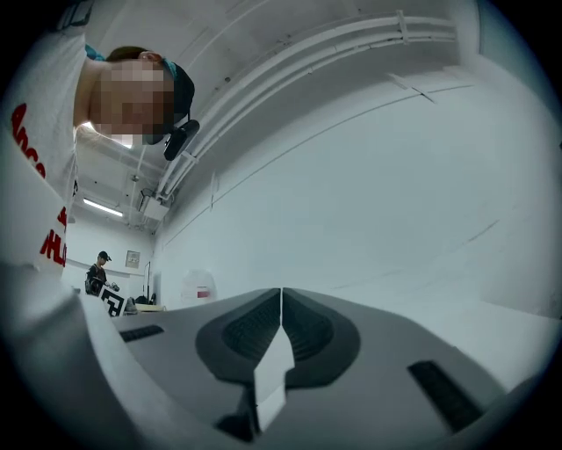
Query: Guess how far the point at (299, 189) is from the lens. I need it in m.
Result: 0.776 meters
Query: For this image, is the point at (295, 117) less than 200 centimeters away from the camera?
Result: yep
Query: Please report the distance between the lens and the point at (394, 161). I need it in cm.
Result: 50.7 centimeters
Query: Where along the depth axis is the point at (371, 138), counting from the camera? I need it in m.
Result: 0.595 meters
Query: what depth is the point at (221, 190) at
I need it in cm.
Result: 128.5 centimeters
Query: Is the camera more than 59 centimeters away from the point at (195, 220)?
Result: yep
